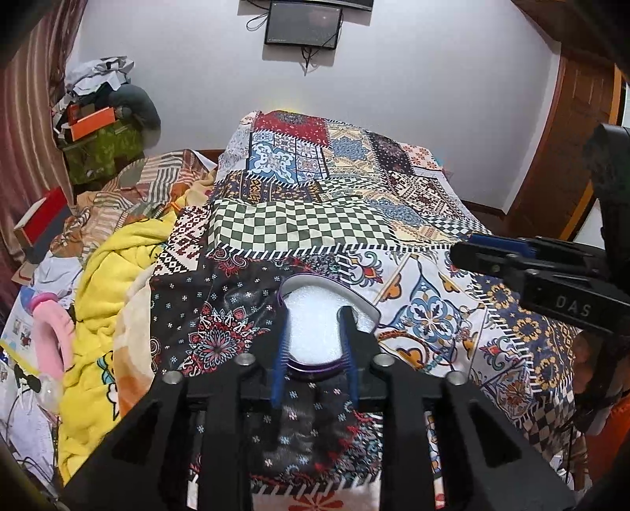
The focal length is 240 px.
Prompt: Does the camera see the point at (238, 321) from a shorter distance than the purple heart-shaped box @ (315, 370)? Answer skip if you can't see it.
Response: no

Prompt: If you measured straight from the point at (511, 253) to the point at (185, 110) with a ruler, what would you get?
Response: About 1686 millimeters, straight-line.

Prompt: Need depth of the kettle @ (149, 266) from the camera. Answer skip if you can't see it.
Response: skip

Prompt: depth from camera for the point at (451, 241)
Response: About 348 millimeters from the camera.

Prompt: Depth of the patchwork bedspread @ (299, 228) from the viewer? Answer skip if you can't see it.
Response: That's 317 millimeters.

